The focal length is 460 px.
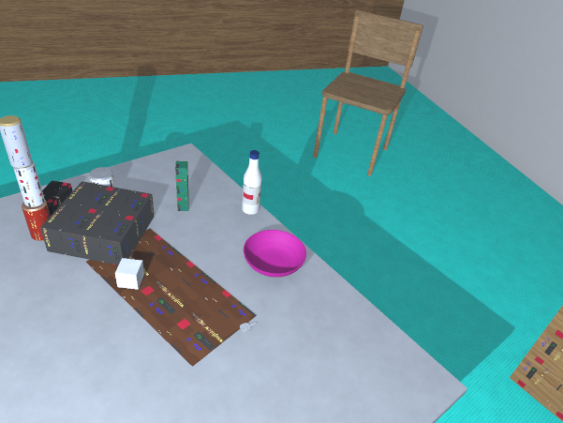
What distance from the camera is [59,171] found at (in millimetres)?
2677

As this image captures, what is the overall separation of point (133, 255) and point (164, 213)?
0.709ft

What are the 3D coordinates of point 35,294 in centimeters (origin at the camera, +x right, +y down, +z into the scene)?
(-66.2, 22.4, 124.4)

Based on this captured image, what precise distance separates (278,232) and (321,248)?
95.4cm

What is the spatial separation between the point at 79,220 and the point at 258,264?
1.763 feet

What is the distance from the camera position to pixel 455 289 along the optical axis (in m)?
2.253

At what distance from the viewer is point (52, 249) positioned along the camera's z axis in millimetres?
1355

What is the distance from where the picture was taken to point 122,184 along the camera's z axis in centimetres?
165.8

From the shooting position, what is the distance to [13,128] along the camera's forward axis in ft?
3.857

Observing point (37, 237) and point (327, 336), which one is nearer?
point (327, 336)

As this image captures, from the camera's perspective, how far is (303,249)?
142.3 cm

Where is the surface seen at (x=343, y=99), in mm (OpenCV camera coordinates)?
(368, -664, 2750)

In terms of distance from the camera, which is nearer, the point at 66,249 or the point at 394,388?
the point at 394,388

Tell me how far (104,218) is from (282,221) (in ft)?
4.171

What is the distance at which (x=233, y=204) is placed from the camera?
64.13 inches

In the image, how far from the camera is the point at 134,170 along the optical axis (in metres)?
1.731

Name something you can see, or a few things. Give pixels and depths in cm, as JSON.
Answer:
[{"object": "cube", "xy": [129, 273], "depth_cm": 125.6}, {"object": "can", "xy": [15, 141], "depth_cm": 119.6}, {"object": "box", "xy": [98, 223], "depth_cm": 134.4}, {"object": "bowl", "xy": [274, 252], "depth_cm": 145.5}]

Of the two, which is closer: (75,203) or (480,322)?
(75,203)
